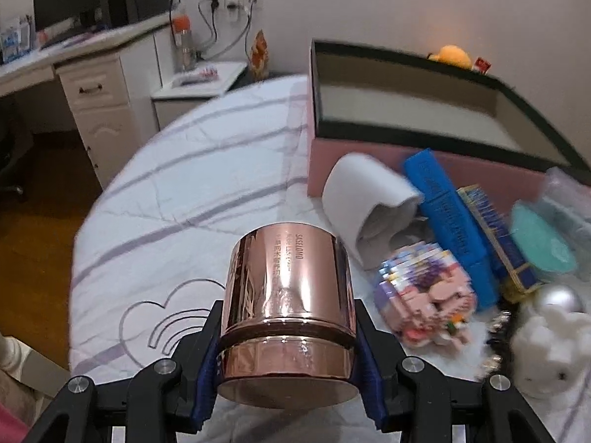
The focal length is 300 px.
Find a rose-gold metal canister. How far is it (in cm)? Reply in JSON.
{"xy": [288, 317], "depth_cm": 7.9}
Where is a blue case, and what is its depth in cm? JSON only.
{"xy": [452, 224], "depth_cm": 15.7}
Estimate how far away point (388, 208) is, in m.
0.166
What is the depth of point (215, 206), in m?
0.199
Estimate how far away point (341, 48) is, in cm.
33.1
